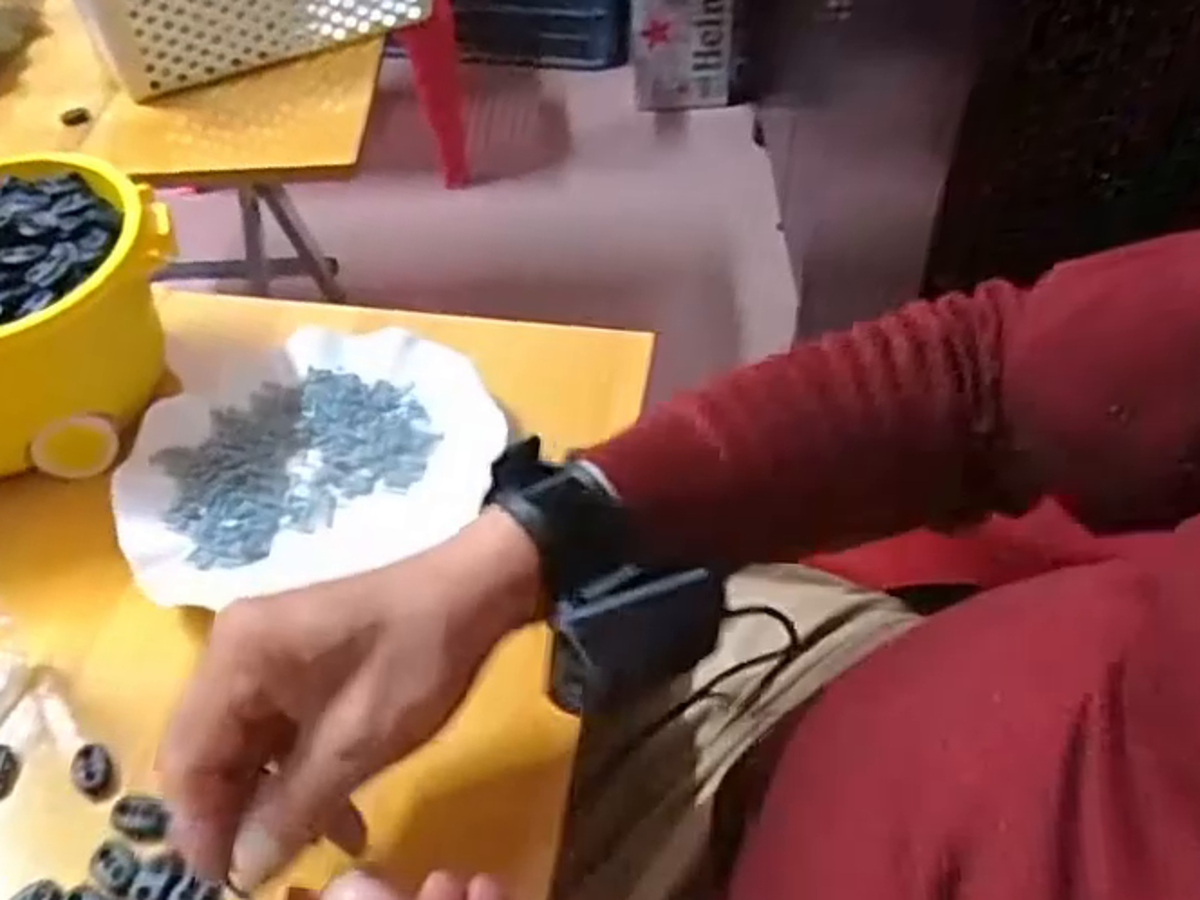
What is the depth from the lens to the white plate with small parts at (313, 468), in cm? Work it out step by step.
Opposite edges: (118, 546), (488, 388)
True span parallel to the image plane ≈ 20.2 cm
Apparent span = √((488 - 118)² + (546 - 388)²) = 402 px
Focal length ≈ 1070 px
Depth = focal length · true span / apparent span = 1070 · 20.2 / 402 = 53.8 cm
